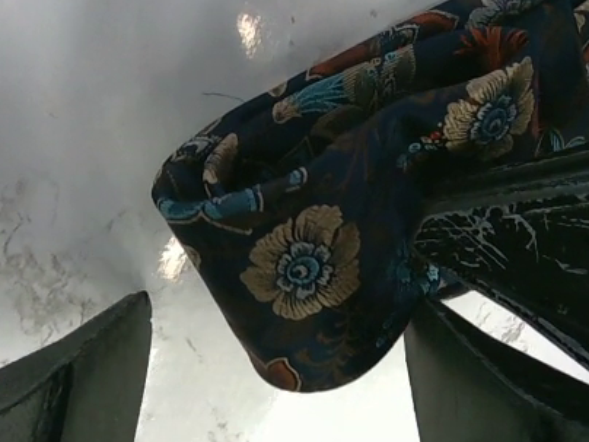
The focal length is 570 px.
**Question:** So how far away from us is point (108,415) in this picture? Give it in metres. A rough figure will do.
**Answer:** I'd say 0.11 m.

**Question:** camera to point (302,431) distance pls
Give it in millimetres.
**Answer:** I'd say 201 mm.

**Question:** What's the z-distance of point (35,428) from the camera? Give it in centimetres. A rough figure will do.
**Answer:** Somewhere near 8 cm.

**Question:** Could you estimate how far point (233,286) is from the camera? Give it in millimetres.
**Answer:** Point (233,286) sits about 116 mm away.

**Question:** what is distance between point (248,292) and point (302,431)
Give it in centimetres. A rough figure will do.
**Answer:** It comes to 10 cm.

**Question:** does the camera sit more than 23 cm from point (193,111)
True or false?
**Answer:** False

